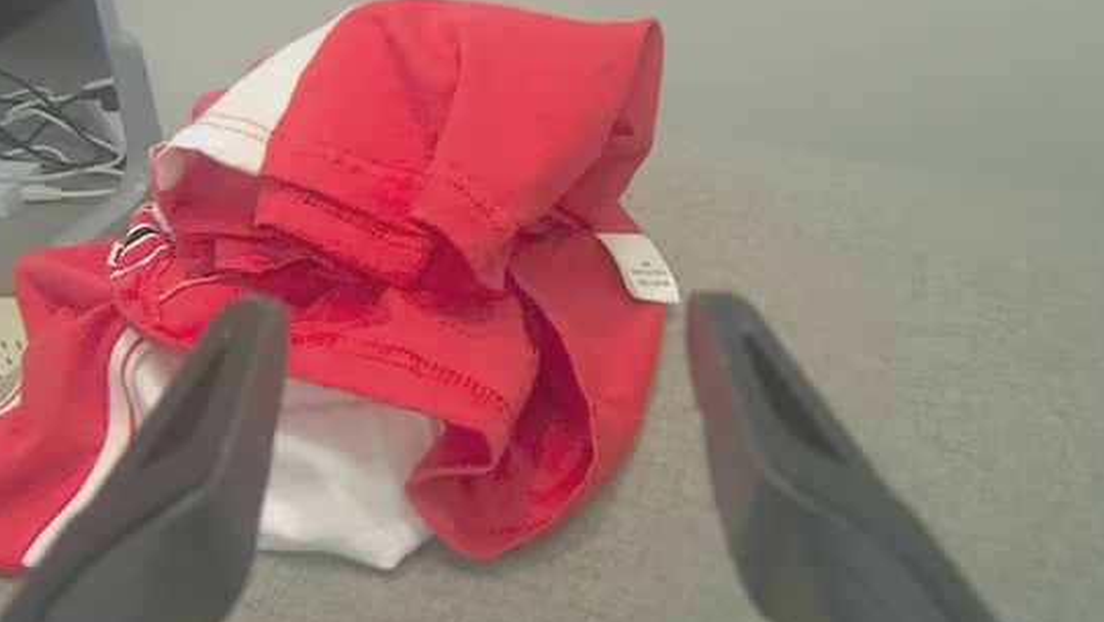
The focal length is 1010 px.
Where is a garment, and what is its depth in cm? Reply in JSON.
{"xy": [389, 183], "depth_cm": 28.9}
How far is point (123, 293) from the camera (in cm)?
30.1
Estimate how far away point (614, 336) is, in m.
0.322
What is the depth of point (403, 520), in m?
0.265
